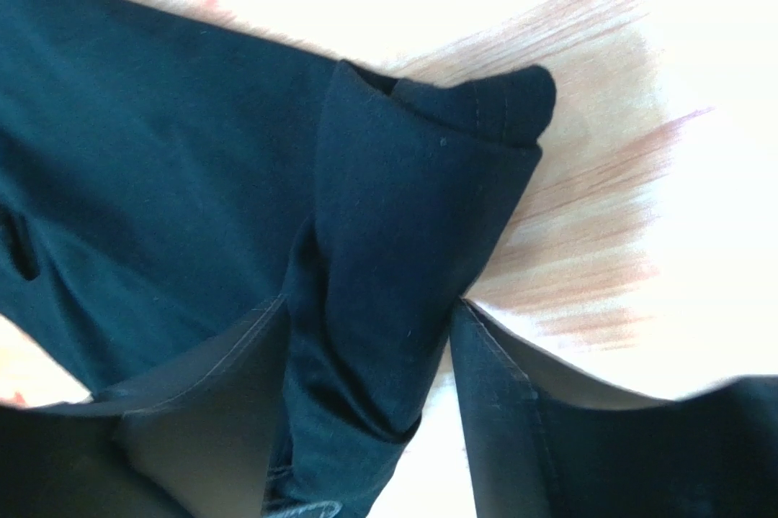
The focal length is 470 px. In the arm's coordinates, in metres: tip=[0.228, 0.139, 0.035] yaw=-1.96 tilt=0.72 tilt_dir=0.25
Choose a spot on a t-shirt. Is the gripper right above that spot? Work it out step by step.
T-shirt: pixel (401, 216)
Spot straight below the gripper: (367, 310)
Gap right in the image ≈ 0.015 m
Gap up in the image ≈ 0.033 m
Image right, in the arm's axes = (cos(yaw), sin(yaw)) = (cos(-1.96), sin(-1.96)) = (-0.379, -0.925)
Image up, in the arm's axes = (-sin(yaw), cos(yaw)) = (0.925, -0.379)
Move = gap right · image right + gap up · image up = 0.015 · (-0.379, -0.925) + 0.033 · (0.925, -0.379) = (0.025, -0.026) m
Target = tip + move = (0.228, 0.139) + (0.025, -0.026) = (0.253, 0.113) m
Length of the move = √(0.025² + (-0.026)²) = 0.036 m
Lined up (within 0.02 m)? 0.036 ≥ 0.02, so no
